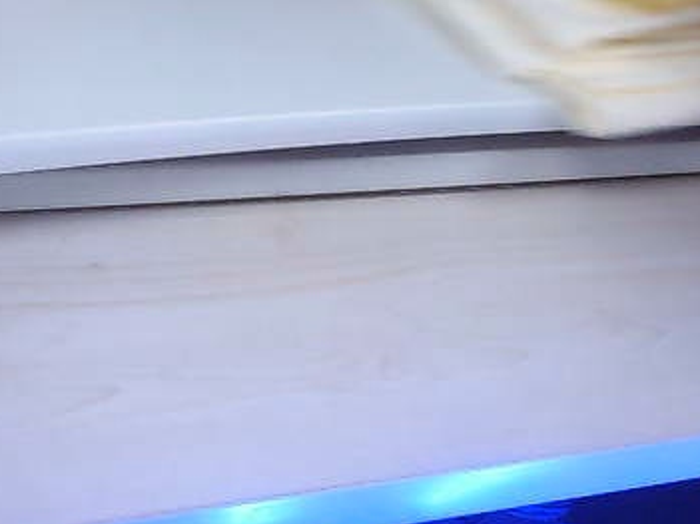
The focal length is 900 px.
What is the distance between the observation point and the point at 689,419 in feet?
1.142

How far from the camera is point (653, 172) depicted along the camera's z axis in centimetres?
48.8

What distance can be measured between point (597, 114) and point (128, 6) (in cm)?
22.9

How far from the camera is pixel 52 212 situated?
382 millimetres

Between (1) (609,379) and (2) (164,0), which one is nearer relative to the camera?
(1) (609,379)

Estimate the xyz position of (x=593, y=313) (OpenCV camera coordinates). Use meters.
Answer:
(0.102, 0.022, 0.390)

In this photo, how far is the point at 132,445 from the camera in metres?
0.290

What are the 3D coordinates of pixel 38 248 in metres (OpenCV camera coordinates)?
(-0.126, -0.006, 0.361)

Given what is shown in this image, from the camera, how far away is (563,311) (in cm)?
38.8

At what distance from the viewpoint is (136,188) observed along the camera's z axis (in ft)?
1.246

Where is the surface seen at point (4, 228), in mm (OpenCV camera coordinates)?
(-143, -14, 367)

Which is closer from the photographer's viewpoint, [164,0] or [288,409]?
[288,409]

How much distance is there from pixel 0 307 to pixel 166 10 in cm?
17.9

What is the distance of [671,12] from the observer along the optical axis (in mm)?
491

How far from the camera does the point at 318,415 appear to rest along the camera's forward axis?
0.315 m

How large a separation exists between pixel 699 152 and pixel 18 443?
372 millimetres

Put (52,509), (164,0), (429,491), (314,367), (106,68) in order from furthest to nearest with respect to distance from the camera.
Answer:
1. (164,0)
2. (106,68)
3. (314,367)
4. (429,491)
5. (52,509)

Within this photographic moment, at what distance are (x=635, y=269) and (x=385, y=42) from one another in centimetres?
15.8

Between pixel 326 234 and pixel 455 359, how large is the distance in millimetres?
88

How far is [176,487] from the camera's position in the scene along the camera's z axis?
0.281 metres

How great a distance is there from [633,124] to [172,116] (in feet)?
0.724

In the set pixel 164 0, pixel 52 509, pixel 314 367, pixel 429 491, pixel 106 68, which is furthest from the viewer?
pixel 164 0

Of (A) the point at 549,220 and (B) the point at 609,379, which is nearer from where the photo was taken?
(B) the point at 609,379
